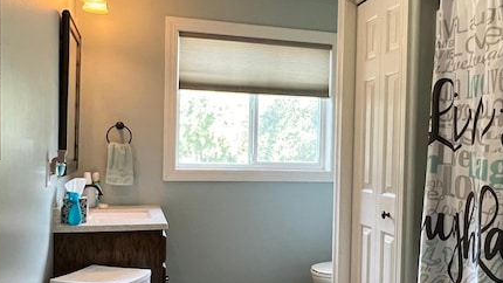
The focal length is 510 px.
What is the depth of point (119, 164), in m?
3.477
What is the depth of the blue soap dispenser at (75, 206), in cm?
269.7
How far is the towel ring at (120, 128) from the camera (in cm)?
353.1
